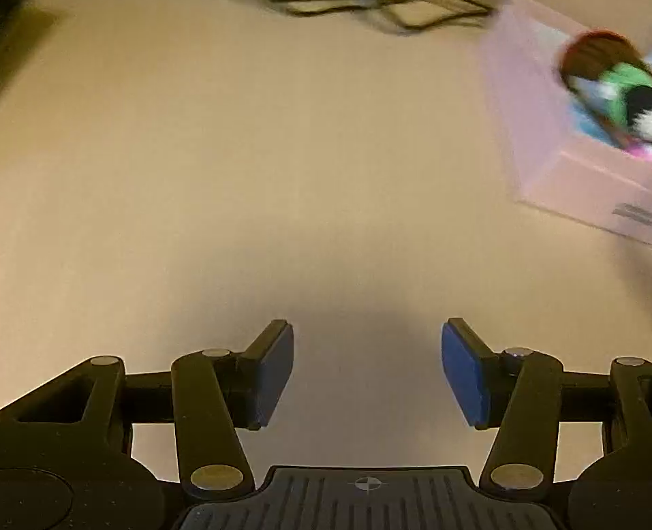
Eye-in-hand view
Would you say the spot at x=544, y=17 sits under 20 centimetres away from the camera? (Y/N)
N
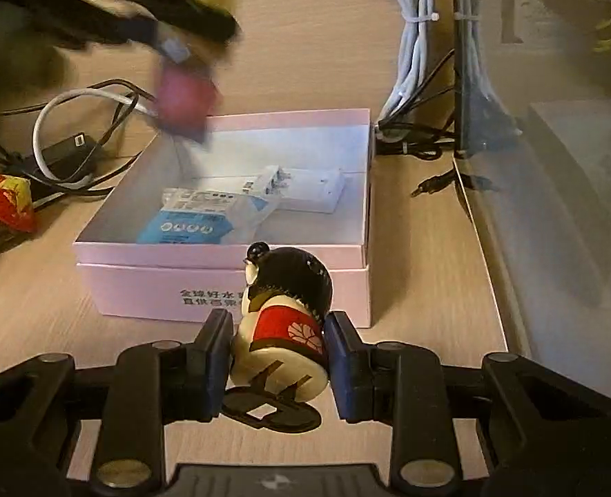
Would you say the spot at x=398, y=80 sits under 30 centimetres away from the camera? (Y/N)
N
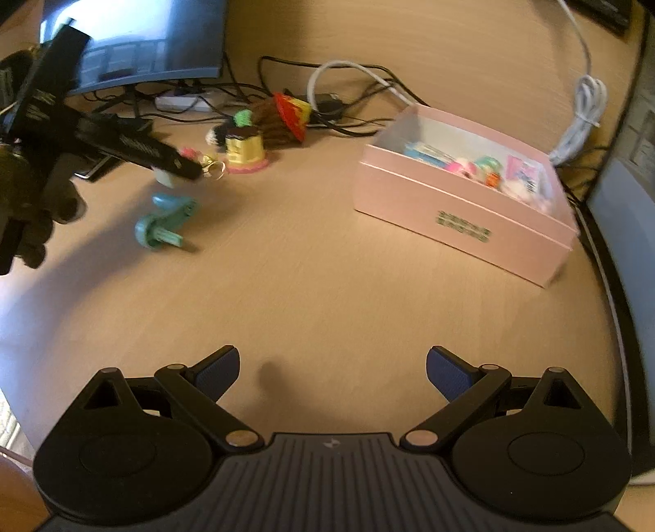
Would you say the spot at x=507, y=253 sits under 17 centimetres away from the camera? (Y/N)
N
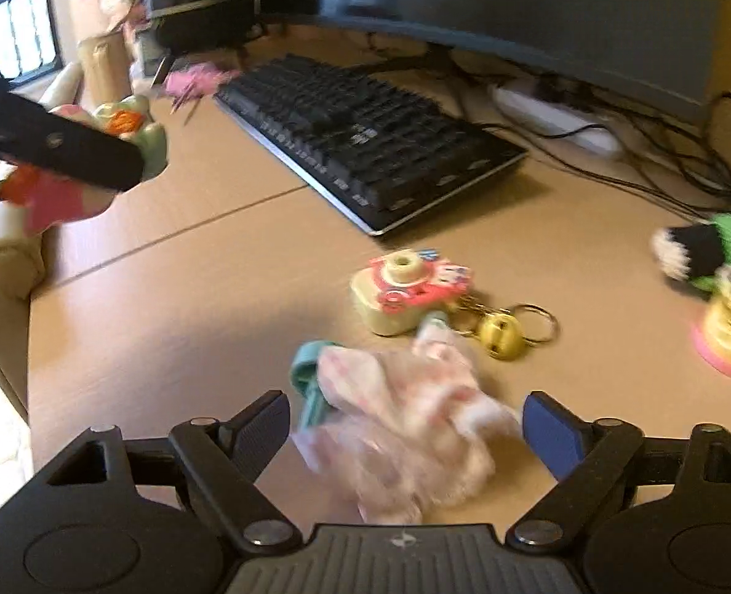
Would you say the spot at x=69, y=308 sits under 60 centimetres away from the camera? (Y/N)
Y
